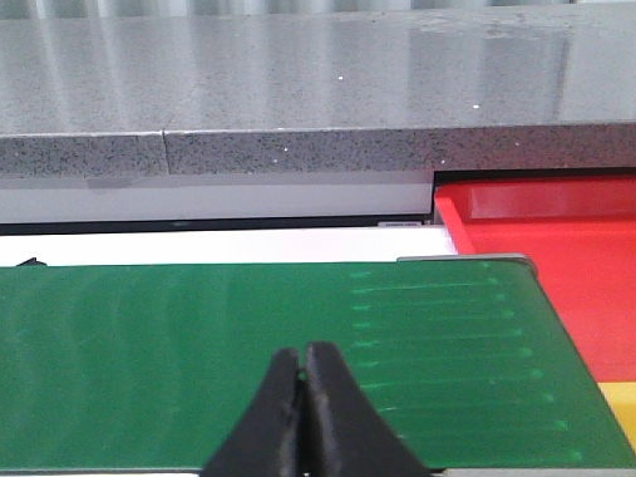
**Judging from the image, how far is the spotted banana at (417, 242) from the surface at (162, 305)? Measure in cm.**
This image doesn't seem to have a spotted banana in it.

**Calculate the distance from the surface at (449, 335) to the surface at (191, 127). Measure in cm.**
30.0 centimetres

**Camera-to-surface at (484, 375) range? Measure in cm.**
27.5 centimetres

